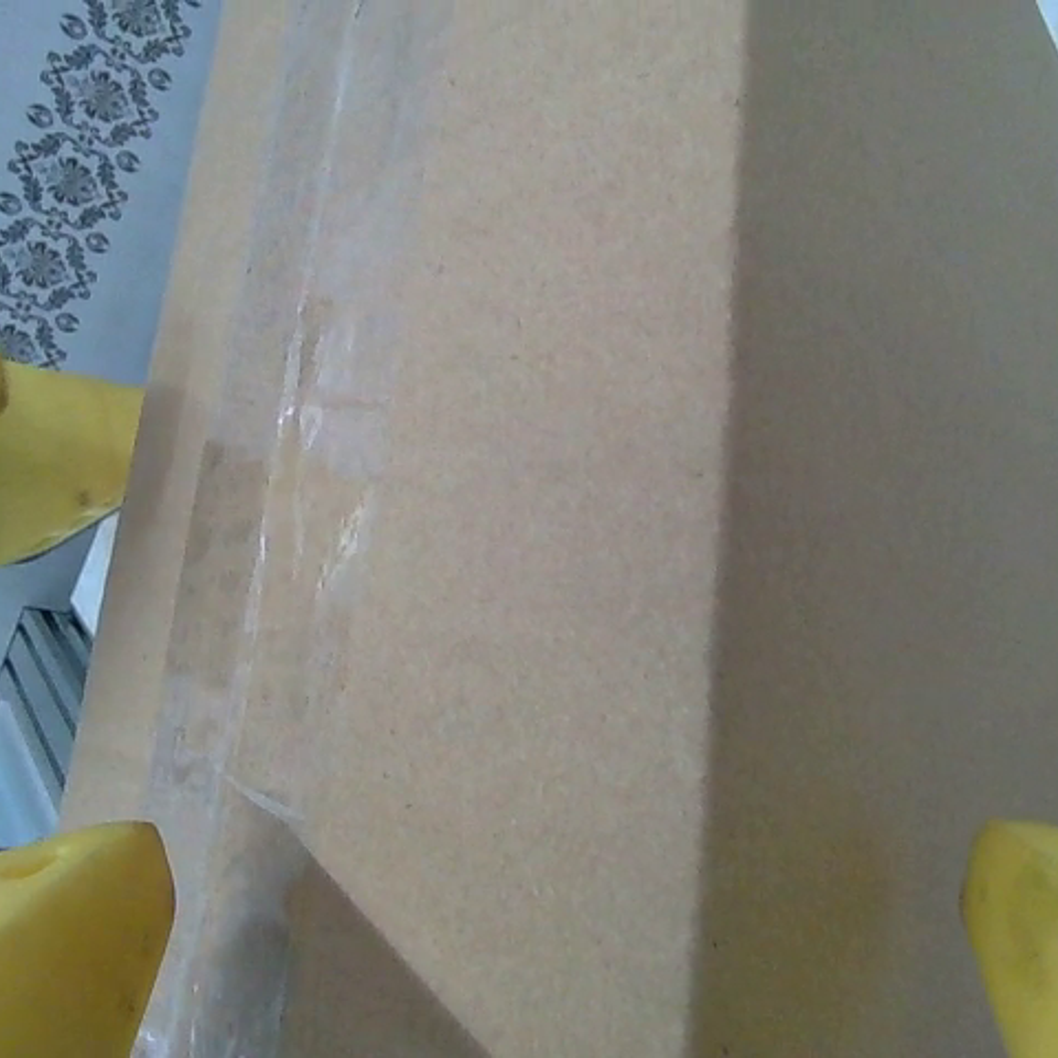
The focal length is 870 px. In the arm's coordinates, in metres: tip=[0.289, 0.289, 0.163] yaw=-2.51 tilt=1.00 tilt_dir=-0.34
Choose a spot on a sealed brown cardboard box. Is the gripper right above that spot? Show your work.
Sealed brown cardboard box: pixel (739, 508)
Spot straight below the gripper: (568, 865)
Error right in the picture ≈ 0.029 m
Error up in the picture ≈ 0.032 m
Picture right, in the arm's axes = (cos(yaw), sin(yaw)) = (cos(-2.51), sin(-2.51)) = (-0.807, -0.590)
Picture up, in the arm's axes = (-sin(yaw), cos(yaw)) = (0.590, -0.807)
Move = error right · picture right + error up · picture up = 0.029 · (-0.807, -0.590) + 0.032 · (0.590, -0.807) = (-0.005, -0.043) m
Target = tip + move = (0.289, 0.289) + (-0.005, -0.043) = (0.284, 0.246) m
Length of the move = √((-0.005)² + (-0.043)²) = 0.043 m
Lined up (within 0.02 m)? 0.043 ≥ 0.02, so no
